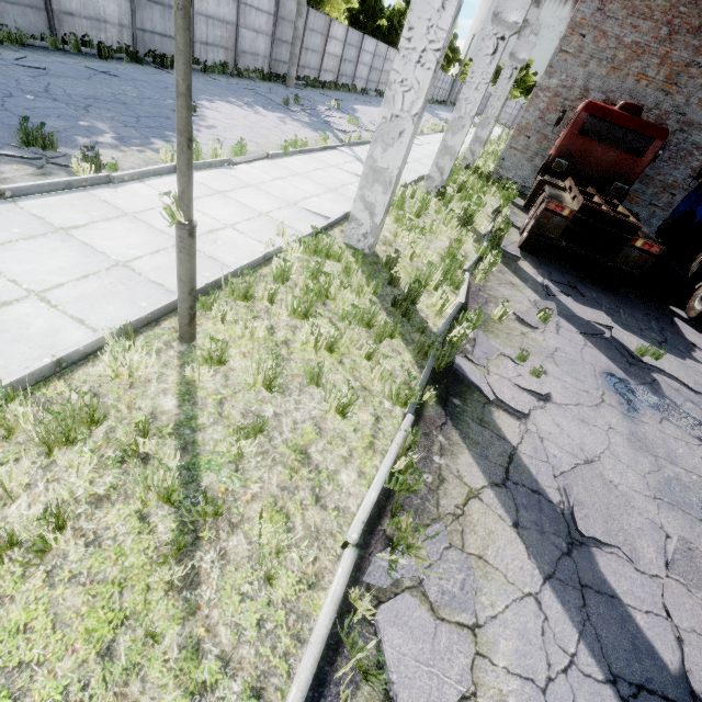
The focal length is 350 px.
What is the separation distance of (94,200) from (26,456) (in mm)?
4567

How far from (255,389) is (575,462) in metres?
3.74

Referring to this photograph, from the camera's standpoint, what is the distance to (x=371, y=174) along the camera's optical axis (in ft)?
19.5

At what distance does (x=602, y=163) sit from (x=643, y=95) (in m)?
4.54

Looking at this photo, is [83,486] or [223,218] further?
[223,218]

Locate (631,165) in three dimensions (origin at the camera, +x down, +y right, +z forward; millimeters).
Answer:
(-6290, 9481, 11875)

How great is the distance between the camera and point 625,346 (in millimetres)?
6695

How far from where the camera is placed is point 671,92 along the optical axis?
1327 cm

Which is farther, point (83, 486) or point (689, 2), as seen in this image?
point (689, 2)

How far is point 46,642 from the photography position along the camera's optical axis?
189 centimetres

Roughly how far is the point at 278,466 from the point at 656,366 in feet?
23.7

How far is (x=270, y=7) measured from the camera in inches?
734

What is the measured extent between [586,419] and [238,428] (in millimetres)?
4542

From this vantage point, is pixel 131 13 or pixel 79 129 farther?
pixel 131 13

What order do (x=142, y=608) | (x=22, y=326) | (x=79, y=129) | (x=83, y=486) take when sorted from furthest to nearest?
(x=79, y=129) > (x=22, y=326) > (x=83, y=486) > (x=142, y=608)

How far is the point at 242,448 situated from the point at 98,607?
49.7 inches

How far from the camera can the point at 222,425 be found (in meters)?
3.14

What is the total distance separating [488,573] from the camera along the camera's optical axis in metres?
2.85

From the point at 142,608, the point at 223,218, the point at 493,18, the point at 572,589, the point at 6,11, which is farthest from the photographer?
the point at 6,11

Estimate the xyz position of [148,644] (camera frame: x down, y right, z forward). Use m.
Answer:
(1.67, -1.15, 1.99)

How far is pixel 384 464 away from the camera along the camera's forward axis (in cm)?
315

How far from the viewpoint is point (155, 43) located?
1442 cm

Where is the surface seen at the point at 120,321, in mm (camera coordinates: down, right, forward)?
(-290, -2302, 3500)
